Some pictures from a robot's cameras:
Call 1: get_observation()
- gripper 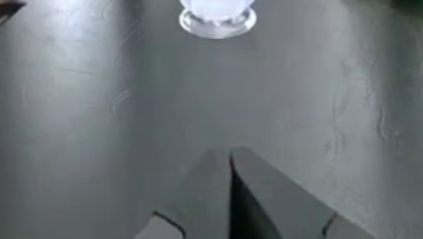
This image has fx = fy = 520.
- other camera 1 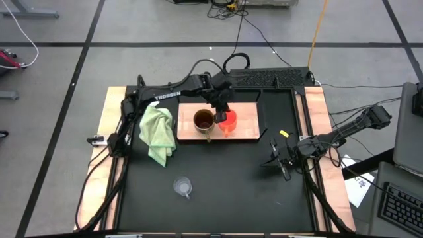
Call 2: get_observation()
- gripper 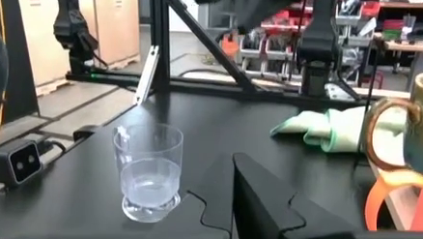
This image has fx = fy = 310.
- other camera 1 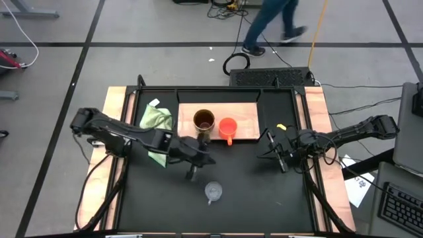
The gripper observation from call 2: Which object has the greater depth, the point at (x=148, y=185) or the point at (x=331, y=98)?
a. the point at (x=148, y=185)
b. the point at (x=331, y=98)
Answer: b
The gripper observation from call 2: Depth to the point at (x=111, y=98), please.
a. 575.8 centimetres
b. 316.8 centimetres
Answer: b
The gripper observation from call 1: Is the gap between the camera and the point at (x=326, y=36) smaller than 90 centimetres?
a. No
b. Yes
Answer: b
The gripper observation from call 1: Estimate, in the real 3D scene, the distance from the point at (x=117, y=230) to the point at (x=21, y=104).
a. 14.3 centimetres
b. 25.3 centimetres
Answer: a
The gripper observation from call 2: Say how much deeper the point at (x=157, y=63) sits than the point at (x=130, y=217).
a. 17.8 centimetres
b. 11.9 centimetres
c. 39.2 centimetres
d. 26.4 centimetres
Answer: c
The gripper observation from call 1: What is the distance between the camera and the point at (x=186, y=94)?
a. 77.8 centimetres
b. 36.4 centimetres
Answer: b
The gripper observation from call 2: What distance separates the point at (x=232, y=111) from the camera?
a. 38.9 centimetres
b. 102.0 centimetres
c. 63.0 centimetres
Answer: c
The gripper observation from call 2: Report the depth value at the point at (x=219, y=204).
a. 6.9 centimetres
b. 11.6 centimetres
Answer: a
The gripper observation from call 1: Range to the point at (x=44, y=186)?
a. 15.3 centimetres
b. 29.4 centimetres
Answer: b
